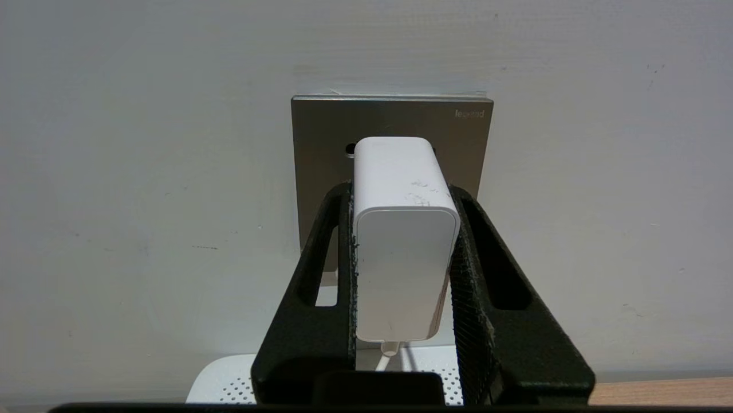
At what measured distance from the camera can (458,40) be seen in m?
0.159

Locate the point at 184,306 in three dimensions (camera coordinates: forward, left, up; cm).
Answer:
(21.4, 10.7, -5.5)

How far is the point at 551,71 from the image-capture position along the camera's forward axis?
0.167 metres

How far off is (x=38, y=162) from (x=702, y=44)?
1.022 feet

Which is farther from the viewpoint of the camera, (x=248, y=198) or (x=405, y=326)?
(x=248, y=198)

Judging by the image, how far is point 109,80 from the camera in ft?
0.518

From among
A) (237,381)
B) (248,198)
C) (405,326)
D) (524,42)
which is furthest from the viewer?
(237,381)

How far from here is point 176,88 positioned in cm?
16.1

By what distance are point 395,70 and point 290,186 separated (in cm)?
7.4

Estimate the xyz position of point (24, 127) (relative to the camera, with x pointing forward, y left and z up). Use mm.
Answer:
(165, 155, 38)

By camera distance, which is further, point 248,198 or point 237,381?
point 237,381

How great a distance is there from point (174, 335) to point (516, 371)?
0.215 meters

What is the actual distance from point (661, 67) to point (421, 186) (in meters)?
0.142

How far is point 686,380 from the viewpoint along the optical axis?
27.0 cm

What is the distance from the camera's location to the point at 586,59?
0.166 m

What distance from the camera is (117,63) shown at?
155mm

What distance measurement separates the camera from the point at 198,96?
16.3cm

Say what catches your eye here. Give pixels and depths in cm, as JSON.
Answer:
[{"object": "wall socket", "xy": [321, 131], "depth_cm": 16.6}, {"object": "adapter", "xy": [403, 252], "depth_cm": 11.8}]
